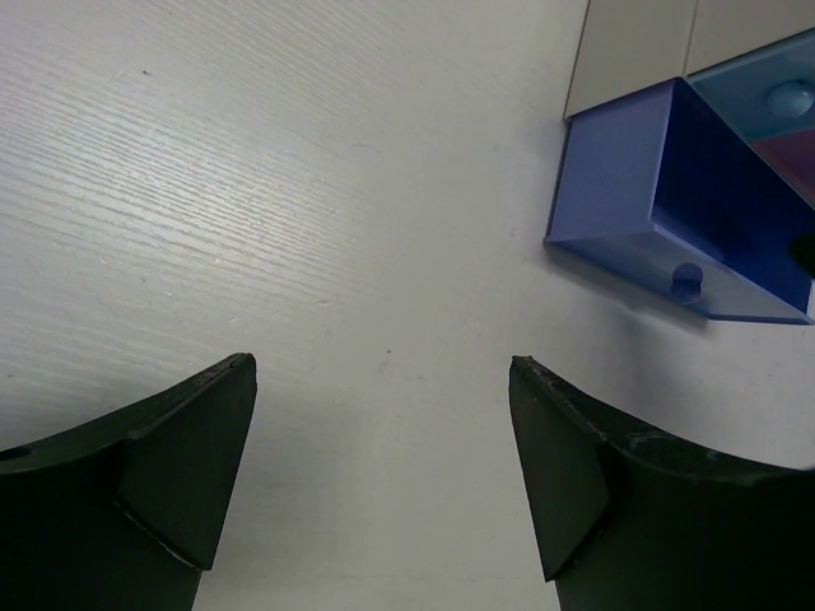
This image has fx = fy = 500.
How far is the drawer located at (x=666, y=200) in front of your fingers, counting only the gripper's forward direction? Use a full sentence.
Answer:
Along where the gripper points, the separation between its tips and the drawer located at (x=666, y=200) is 9.5 in.
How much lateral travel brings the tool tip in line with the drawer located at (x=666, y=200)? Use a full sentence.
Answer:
The left/right displacement of the drawer located at (x=666, y=200) relative to the tool tip is 8.6 in to the right.
